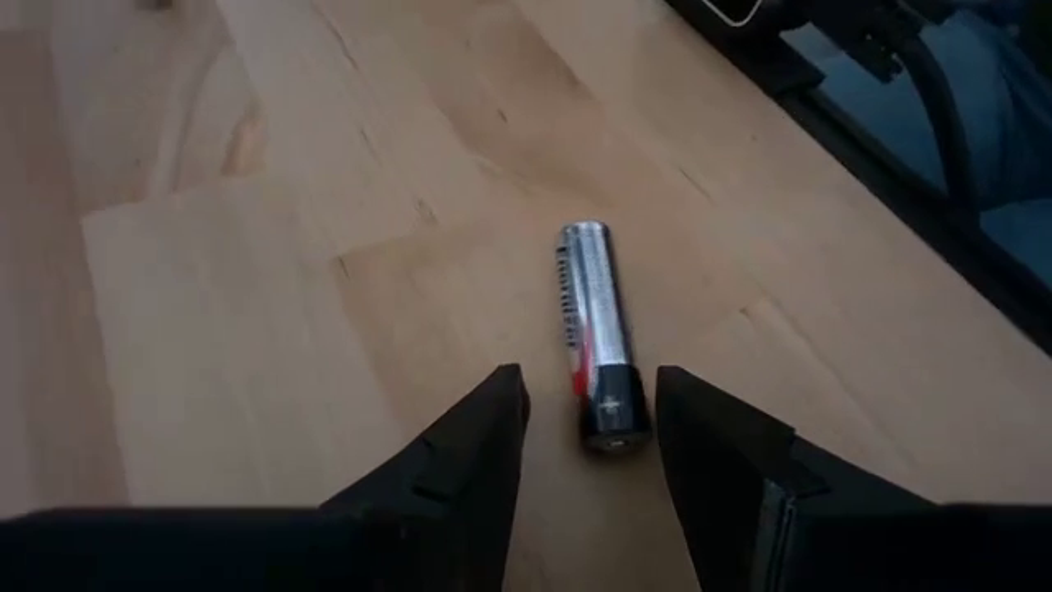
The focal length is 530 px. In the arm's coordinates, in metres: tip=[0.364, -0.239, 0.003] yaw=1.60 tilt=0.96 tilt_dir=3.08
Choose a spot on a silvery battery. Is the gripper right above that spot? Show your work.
Silvery battery: pixel (594, 337)
Going straight down, the gripper lands at: (578, 393)
Error right in the image ≈ 0.001 m
Error up in the image ≈ 0.009 m
Image right, in the arm's axes = (cos(yaw), sin(yaw)) = (cos(1.60), sin(1.60)) = (-0.029, 1.000)
Image up, in the arm's axes = (-sin(yaw), cos(yaw)) = (-1.000, -0.029)
Move = error right × image right + error up × image up = 0.001 × (-0.029, 1.000) + 0.009 × (-1.000, -0.029) = (-0.009, 0.001) m
Goal = tip + move = (0.364, -0.239) + (-0.009, 0.001) = (0.355, -0.238) m
Distance to move = √((-0.009)² + 0.001²) = 0.009 m
Lined up (within 0.02 m)? 0.009 < 0.02, so yes
